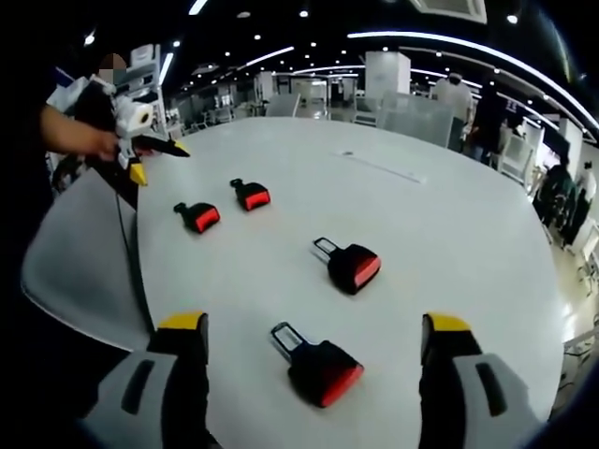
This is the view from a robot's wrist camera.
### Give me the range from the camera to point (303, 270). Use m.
Approx. 0.235 m.

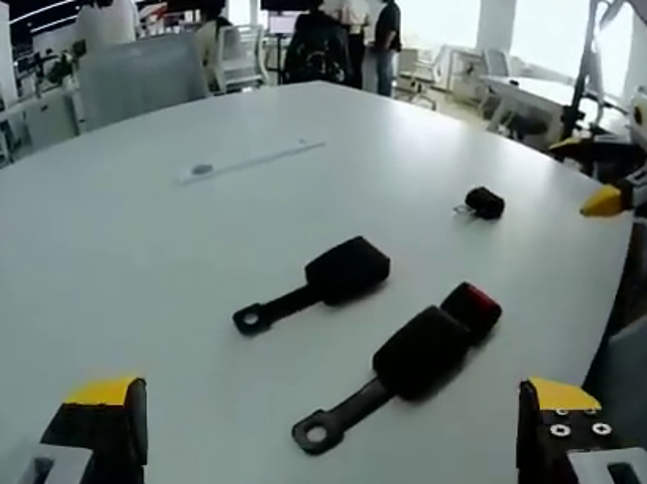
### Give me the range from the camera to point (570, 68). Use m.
Approx. 2.882 m.

